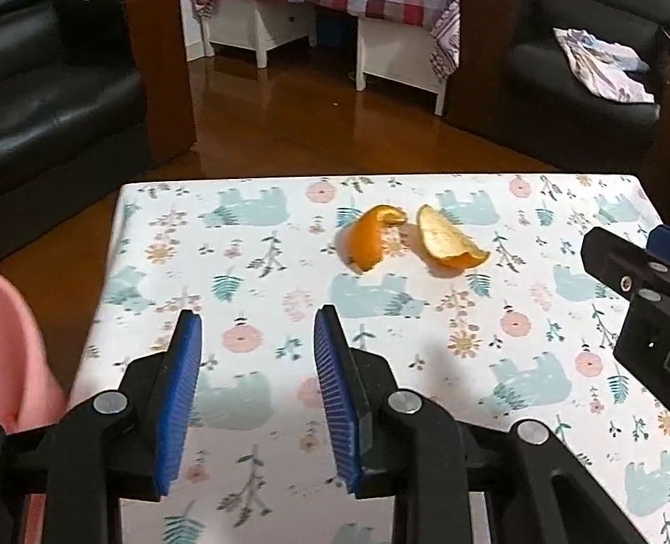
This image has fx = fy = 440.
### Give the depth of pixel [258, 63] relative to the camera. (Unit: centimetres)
182.9cm

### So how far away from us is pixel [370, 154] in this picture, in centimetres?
133.7cm

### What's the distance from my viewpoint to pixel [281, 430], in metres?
0.222m

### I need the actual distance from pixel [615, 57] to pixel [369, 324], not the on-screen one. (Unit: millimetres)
1473mm

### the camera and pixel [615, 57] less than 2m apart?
Yes

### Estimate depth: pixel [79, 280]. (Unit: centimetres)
88.3cm

